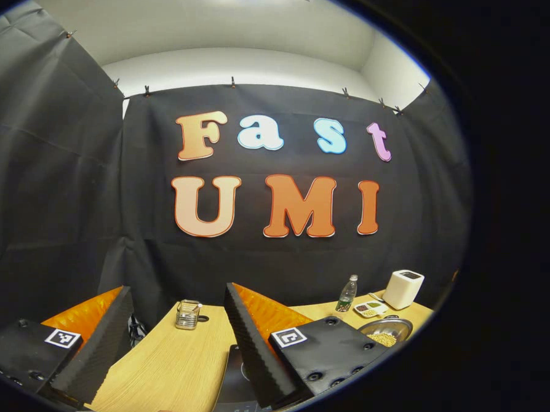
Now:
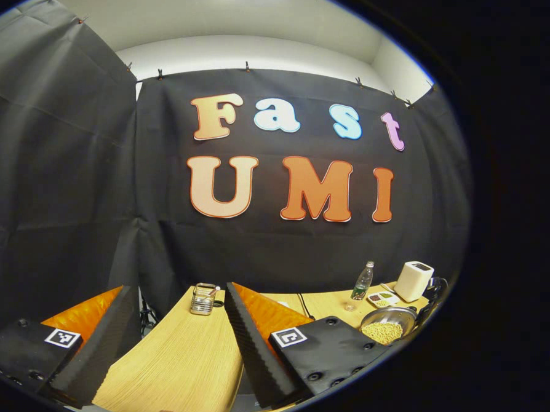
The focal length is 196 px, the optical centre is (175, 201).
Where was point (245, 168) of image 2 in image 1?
[228, 188]
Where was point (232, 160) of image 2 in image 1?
[216, 181]
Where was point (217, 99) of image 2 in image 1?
[202, 117]
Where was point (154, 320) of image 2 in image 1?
[142, 333]
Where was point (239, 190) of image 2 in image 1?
[222, 210]
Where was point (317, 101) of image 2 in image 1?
[301, 115]
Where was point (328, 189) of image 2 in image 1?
[311, 206]
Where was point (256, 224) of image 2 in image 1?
[239, 242]
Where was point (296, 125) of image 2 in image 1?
[280, 142]
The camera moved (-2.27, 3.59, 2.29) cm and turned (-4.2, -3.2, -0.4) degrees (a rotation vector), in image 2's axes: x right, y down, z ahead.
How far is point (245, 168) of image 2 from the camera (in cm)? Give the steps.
In image 1: (228, 188)
Lens distortion: too large to triangulate
Estimated depth: about 85.3 cm
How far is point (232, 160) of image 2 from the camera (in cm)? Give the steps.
In image 1: (216, 181)
Lens distortion: too large to triangulate
Estimated depth: about 87.8 cm
